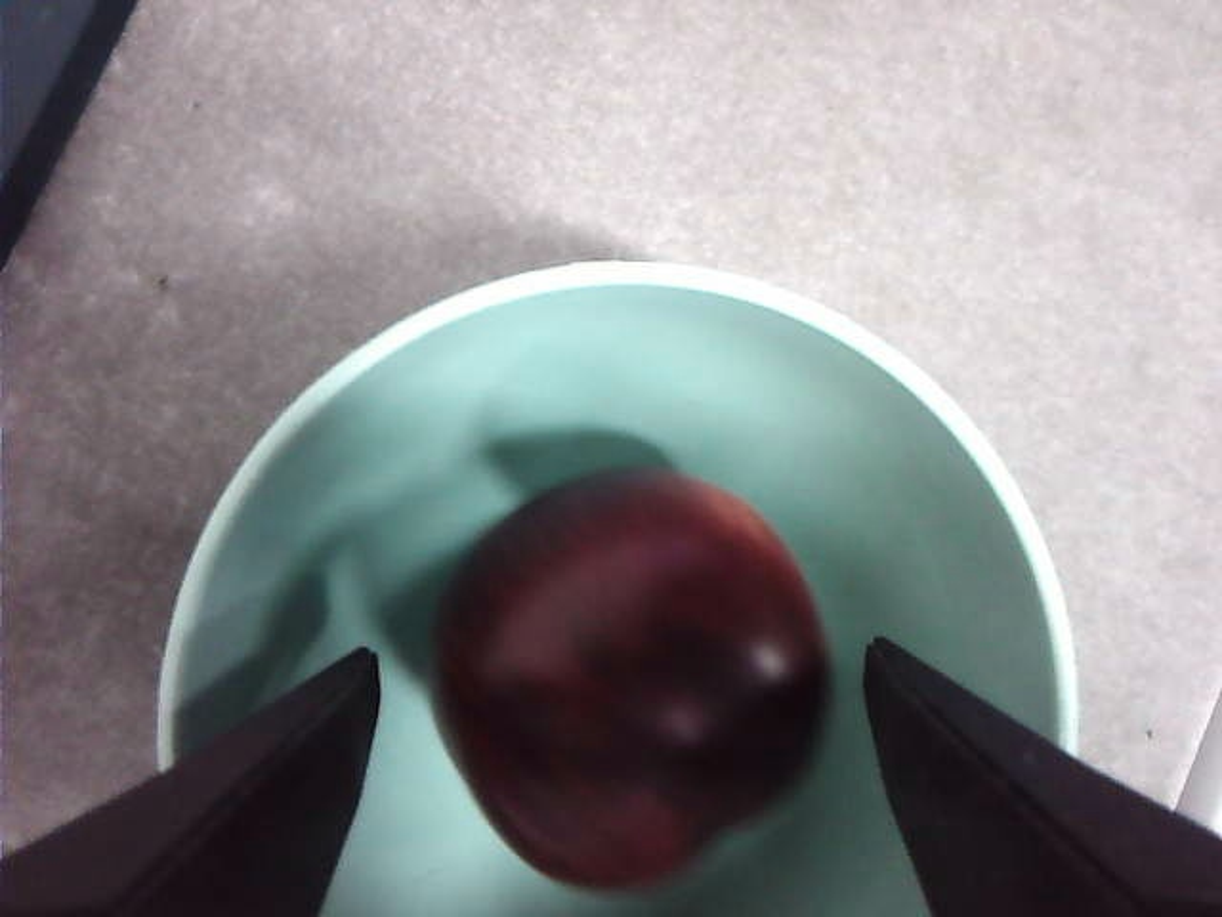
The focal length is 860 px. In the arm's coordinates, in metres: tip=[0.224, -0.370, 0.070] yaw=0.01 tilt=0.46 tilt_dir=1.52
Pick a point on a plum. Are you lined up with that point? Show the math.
Plum: pixel (631, 677)
Where the gripper would land: (632, 668)
Error right in the image: about -0.001 m
Error up in the image: about 0.000 m
Image right, in the arm's axes = (cos(yaw), sin(yaw)) = (cos(0.01), sin(0.01)) = (1.000, 0.010)
Image up, in the arm's axes = (-sin(yaw), cos(yaw)) = (-0.010, 1.000)
Move = error right * image right + error up * image up = -0.001 * (1.000, 0.010) + 0.000 * (-0.010, 1.000) = (-0.001, 0.000) m
New position = tip + move = (0.224, -0.370) + (-0.001, 0.000) = (0.223, -0.370) m
Distance to move = sqrt((-0.001)^2 + 0.000^2) = 0.001 m
Lined up (within 0.02 m)? 0.001 < 0.02, so yes
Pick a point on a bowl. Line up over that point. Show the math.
Bowl: pixel (898, 497)
Where the gripper would land: (632, 668)
Error right in the image: about 0.043 m
Error up in the image: about 0.025 m
Image right, in the arm's axes = (cos(yaw), sin(yaw)) = (cos(0.01), sin(0.01)) = (1.000, 0.010)
Image up, in the arm's axes = (-sin(yaw), cos(yaw)) = (-0.010, 1.000)
Move = error right * image right + error up * image up = 0.043 * (1.000, 0.010) + 0.025 * (-0.010, 1.000) = (0.043, 0.025) m
New position = tip + move = (0.224, -0.370) + (0.043, 0.025) = (0.267, -0.345) m
Distance to move = sqrt(0.043^2 + 0.025^2) = 0.050 m
Lined up before moving (within 0.02 m)? 0.050 >= 0.02, so no
